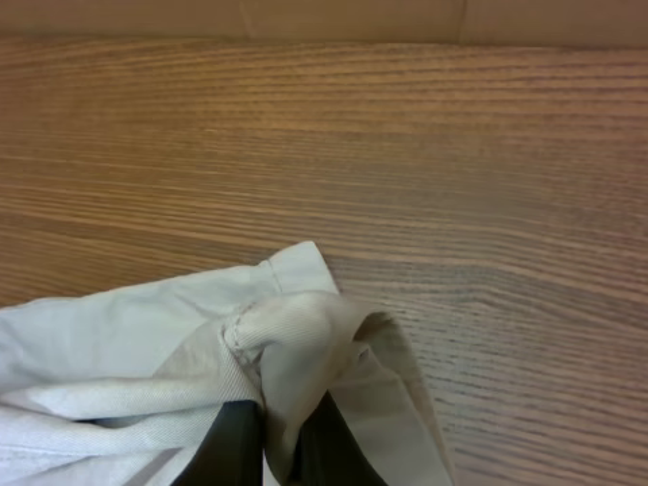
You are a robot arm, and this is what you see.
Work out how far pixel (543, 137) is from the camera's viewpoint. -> 26.5 centimetres.
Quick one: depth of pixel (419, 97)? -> 28.3 centimetres.
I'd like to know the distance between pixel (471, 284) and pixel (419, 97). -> 12.3 centimetres.
